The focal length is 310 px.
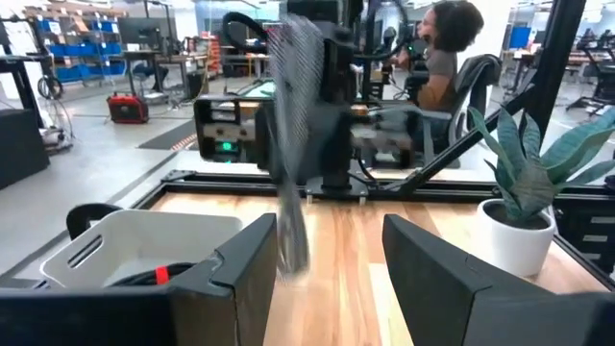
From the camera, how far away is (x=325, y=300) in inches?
15.65

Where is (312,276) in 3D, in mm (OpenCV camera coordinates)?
(5, 142, 438)

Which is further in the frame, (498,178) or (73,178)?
(73,178)

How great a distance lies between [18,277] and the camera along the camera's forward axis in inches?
62.99

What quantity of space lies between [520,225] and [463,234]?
3.92 inches

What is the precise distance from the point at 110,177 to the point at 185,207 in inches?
104.31

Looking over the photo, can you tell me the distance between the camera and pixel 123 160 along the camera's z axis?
3100 millimetres

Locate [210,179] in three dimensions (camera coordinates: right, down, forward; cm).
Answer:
(-22.4, 0.9, 70.8)

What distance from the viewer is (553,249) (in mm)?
495

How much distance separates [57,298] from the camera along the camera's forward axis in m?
0.035

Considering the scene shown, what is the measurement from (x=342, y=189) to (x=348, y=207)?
4.1cm

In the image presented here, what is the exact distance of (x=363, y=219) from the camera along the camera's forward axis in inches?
22.69

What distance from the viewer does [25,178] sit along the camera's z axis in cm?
270.3

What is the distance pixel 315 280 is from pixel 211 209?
27.7cm

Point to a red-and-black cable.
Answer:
(161,274)

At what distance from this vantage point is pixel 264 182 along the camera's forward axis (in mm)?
696

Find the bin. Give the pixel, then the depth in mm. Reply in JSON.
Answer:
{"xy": [135, 244], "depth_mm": 439}

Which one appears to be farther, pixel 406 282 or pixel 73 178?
pixel 73 178

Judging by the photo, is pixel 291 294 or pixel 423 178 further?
pixel 423 178
